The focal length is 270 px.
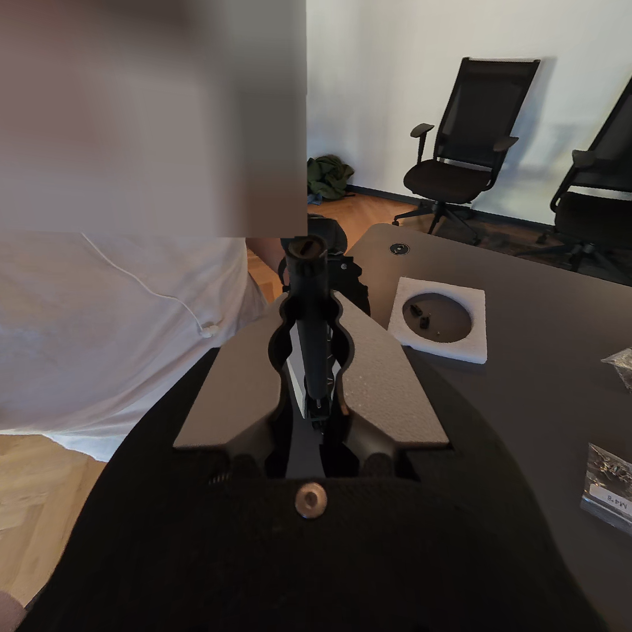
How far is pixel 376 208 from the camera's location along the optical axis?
254.4 centimetres

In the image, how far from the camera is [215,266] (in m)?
0.30

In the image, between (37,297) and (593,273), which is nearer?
(37,297)

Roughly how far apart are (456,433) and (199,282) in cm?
28.4

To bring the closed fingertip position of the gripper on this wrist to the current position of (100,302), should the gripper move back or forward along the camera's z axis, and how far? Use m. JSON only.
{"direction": "forward", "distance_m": 0.062}

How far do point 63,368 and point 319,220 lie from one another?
0.23 m

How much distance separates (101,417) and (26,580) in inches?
61.37

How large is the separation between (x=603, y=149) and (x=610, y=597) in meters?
2.25

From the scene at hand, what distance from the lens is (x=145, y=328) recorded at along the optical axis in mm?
250

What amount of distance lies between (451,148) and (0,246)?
247.1cm

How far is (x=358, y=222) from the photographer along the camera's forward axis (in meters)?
2.42

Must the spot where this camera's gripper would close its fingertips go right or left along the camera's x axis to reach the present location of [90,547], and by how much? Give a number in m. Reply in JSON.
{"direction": "left", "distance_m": 0.039}

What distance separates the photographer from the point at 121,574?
0.136 ft

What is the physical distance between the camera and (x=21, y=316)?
0.18 metres

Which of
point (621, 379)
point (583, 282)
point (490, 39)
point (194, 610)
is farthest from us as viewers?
point (490, 39)

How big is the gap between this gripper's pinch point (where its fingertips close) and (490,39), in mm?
2405

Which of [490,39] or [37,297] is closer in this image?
[37,297]

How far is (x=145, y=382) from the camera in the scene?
0.929 ft

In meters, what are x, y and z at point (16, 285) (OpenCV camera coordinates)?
(-0.199, -0.020, 0.176)

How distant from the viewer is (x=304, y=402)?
25.2cm

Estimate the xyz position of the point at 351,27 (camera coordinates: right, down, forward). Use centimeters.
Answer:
(25.5, -205.4, 189.0)

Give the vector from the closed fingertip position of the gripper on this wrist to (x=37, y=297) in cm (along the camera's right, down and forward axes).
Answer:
(-19.2, 0.0, 3.1)

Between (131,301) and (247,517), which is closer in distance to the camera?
(247,517)

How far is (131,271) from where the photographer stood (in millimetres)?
230

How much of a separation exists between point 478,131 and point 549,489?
2.30 metres

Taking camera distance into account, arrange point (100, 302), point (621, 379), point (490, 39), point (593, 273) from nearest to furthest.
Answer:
1. point (100, 302)
2. point (621, 379)
3. point (490, 39)
4. point (593, 273)

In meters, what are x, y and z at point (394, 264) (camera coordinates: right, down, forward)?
(0.132, -0.086, 0.443)
